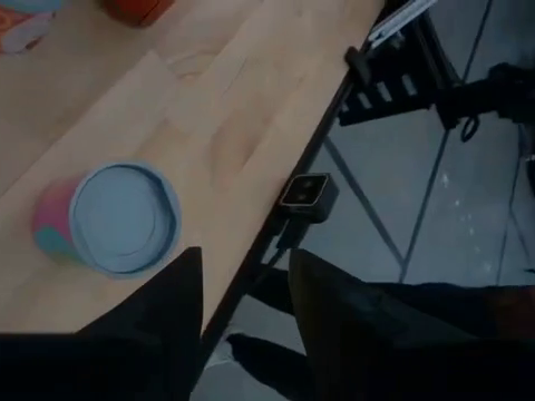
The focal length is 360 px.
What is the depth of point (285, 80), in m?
0.41
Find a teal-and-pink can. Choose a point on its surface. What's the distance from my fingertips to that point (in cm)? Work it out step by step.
Where the fingertips would meet: at (250, 266), depth ≈ 11.0 cm
Teal-and-pink can: at (107, 211), depth ≈ 19.0 cm
Ahead = object depth − fingertip depth = 19.0 − 11.0 = 8.0 cm
Right of the fingertips ≈ -6.8 cm
Down from the fingertips ≈ -1.5 cm
Total distance = √(ahead² + right² + down²) = √(8.0² + (-6.8)² + (-1.5)²) = 10.6 cm
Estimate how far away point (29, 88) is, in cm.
24.2
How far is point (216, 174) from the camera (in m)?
0.34
